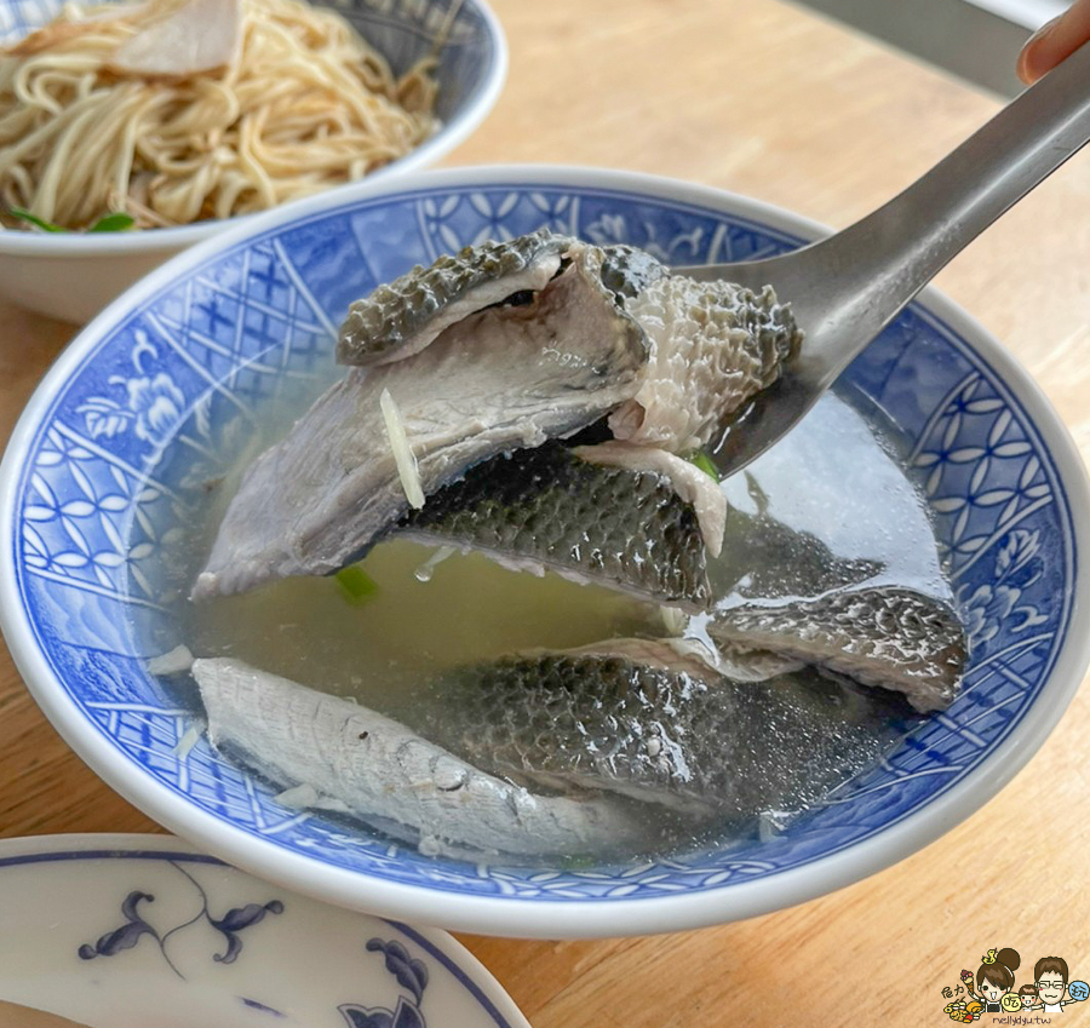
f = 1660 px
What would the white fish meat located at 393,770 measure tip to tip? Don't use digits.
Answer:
seven centimetres
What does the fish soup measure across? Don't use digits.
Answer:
thirteen centimetres
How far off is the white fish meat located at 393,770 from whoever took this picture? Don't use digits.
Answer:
twenty-seven centimetres
